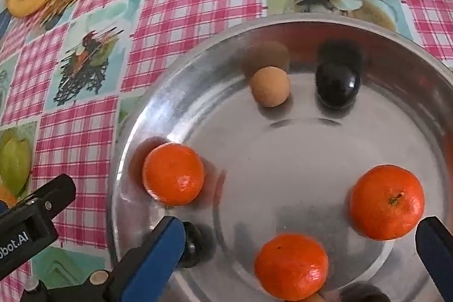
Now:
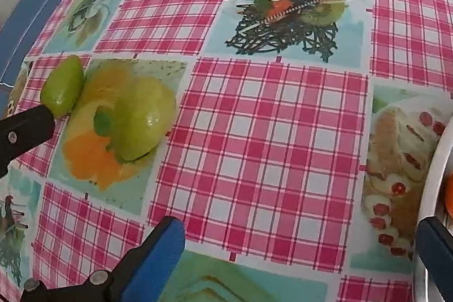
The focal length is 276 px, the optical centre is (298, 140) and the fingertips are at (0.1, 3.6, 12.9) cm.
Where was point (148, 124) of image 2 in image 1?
[14, 169]
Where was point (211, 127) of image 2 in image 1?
[47, 162]
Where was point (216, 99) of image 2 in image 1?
[48, 142]
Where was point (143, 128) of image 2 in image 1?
[12, 173]
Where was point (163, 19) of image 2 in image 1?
[28, 91]
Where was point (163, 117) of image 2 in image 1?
[20, 163]
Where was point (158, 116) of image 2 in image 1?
[18, 163]
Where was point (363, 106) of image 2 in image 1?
[113, 120]
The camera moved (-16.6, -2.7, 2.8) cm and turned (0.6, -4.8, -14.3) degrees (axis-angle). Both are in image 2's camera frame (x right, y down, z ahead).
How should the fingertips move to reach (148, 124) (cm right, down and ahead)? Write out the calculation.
Match in image 1: (14, 169)
Lens distortion: too large to triangulate
Depth by eye ≈ 14.5 cm
Right of the camera ≈ -8.9 cm
Down from the camera ≈ -0.9 cm
From the fingertips = (right, down, depth) - fingertips = (-8.9, -0.9, 14.5) - (0.1, 3.6, 12.9) = (-9.0, -4.5, 1.6) cm
Between the fingers? no
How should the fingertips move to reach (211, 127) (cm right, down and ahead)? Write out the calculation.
Match in image 1: (47, 162)
Lens distortion: too large to triangulate
Depth by eye ≈ 17.1 cm
Right of the camera ≈ -5.6 cm
Down from the camera ≈ -0.8 cm
From the fingertips = (right, down, depth) - fingertips = (-5.6, -0.8, 17.1) - (0.1, 3.6, 12.9) = (-5.7, -4.4, 4.2) cm
Between the fingers? no
